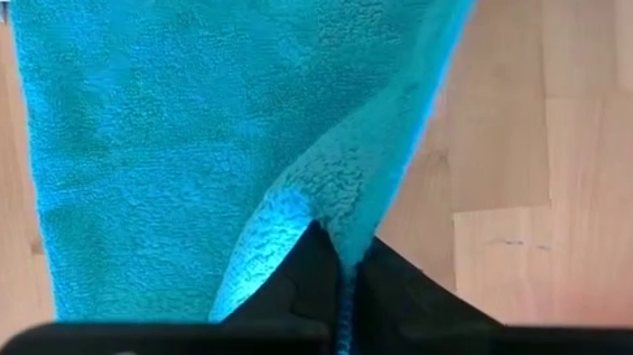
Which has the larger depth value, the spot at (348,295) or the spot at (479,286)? spot at (479,286)
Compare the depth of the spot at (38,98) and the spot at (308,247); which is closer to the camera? spot at (308,247)
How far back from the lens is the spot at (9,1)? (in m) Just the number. 0.216
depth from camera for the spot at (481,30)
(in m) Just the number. 0.210
